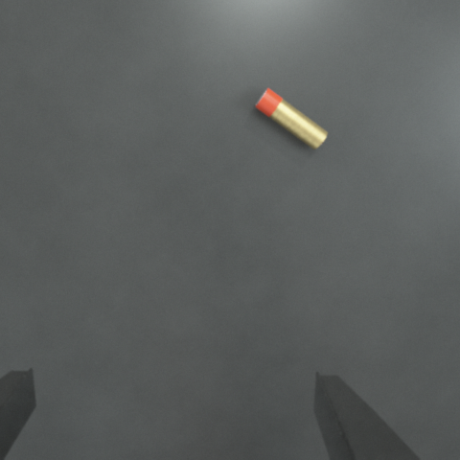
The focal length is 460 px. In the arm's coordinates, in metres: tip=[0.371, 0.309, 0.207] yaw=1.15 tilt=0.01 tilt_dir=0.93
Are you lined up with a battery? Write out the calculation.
Battery: pixel (291, 119)
Going straight down, the gripper lands at: (196, 212)
Error right in the image ≈ 0.062 m
Error up in the image ≈ 0.066 m
Image right, in the arm's axes = (cos(yaw), sin(yaw)) = (cos(1.15), sin(1.15)) = (0.408, 0.913)
Image up, in the arm's axes = (-sin(yaw), cos(yaw)) = (-0.913, 0.408)
Move = error right · image right + error up · image up = 0.062 · (0.408, 0.913) + 0.066 · (-0.913, 0.408) = (-0.035, 0.084) m
Target = tip + move = (0.371, 0.309) + (-0.035, 0.084) = (0.336, 0.393) m
Distance to move = √((-0.035)² + 0.084²) = 0.091 m
Lined up (within 0.02 m)? 0.091 ≥ 0.02, so no
